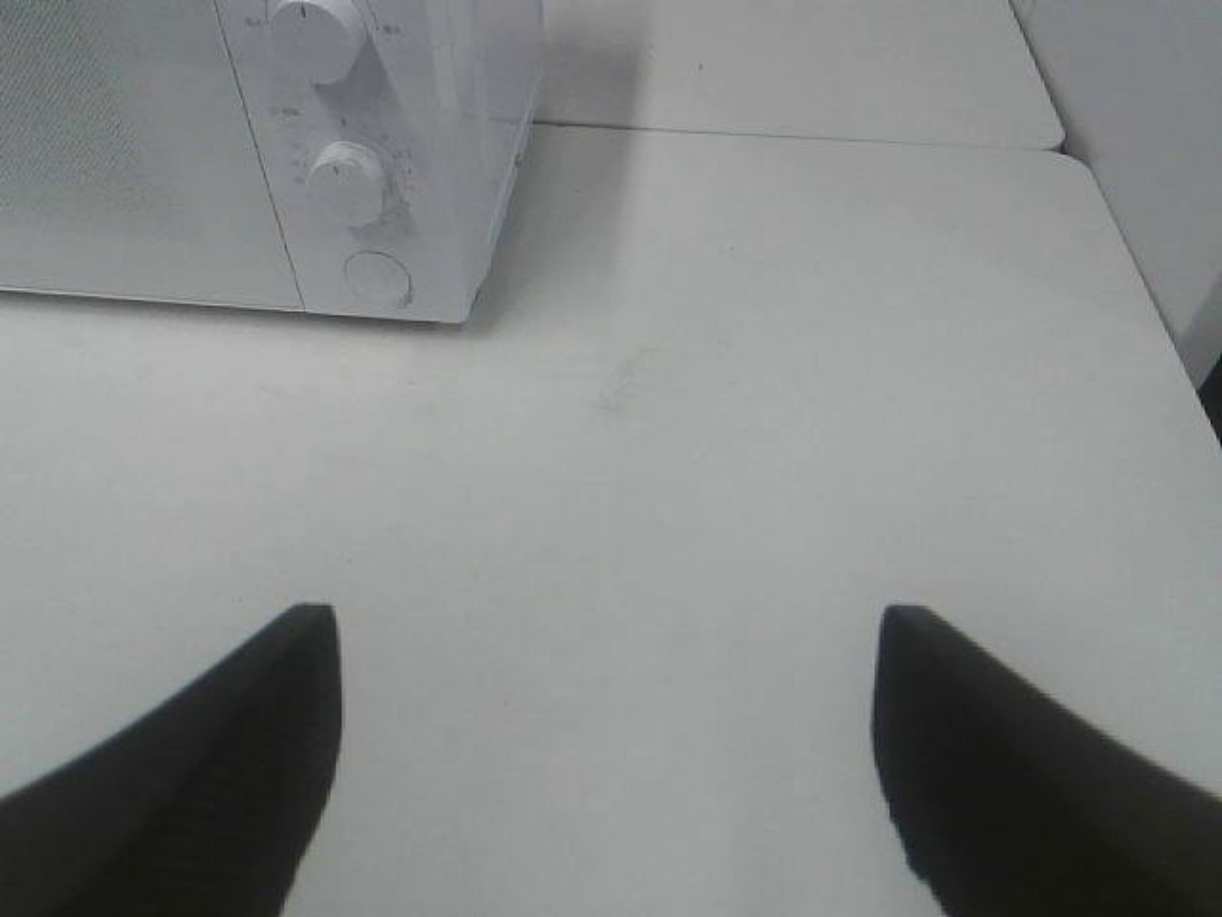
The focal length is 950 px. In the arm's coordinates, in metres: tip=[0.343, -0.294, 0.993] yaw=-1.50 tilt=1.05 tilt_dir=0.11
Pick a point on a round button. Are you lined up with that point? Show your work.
Round button: at (319, 37)
Where the gripper would land if lowered vertically: below the image
Offset right in the image ≈ -0.121 m
Offset up in the image ≈ 0.326 m
Image right, in the arm's axes = (cos(yaw), sin(yaw)) = (cos(-1.50), sin(-1.50)) = (0.071, -0.997)
Image up, in the arm's axes = (-sin(yaw), cos(yaw)) = (0.997, 0.071)
Move = offset right × image right + offset up × image up = -0.121 × (0.071, -0.997) + 0.326 × (0.997, 0.071) = (0.316, 0.144) m
New position = tip + move = (0.343, -0.294) + (0.316, 0.144) = (0.659, -0.150) m
Distance to move = √(0.316² + 0.144²) = 0.347 m
Lined up (within 0.02 m)? 0.347 ≥ 0.02, so no
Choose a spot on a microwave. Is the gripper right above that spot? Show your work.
Microwave: at (252, 153)
Where the gripper would land if lowered vertically: below the image
Offset right in the image ≈ -0.176 m
Offset up in the image ≈ 0.345 m
Image right, in the arm's axes = (cos(yaw), sin(yaw)) = (cos(-1.50), sin(-1.50)) = (0.071, -0.997)
Image up, in the arm's axes = (-sin(yaw), cos(yaw)) = (0.997, 0.071)
Move = offset right × image right + offset up × image up = -0.176 × (0.071, -0.997) + 0.345 × (0.997, 0.071) = (0.331, 0.200) m
New position = tip + move = (0.343, -0.294) + (0.331, 0.200) = (0.674, -0.094) m
Distance to move = √(0.331² + 0.200²) = 0.387 m
Lined up (within 0.02 m)? 0.387 ≥ 0.02, so no
